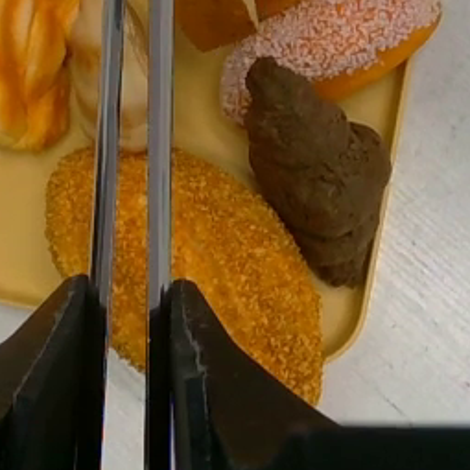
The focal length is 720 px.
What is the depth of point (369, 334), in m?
0.37
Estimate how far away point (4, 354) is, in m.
0.10
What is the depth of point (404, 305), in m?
0.37
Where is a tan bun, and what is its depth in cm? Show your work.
Location: (341, 37)
Edges: (303, 3), (353, 90)
Span in pixels = √((353 − 303)² + (90 − 3)²) = 100 px
Real span ≈ 4.8 cm
Distance from the camera = focal length × real span / span in pixels = 720 × 4.8 / 100 = 34.6 cm
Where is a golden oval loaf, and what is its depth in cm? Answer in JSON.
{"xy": [236, 249], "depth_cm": 31.7}
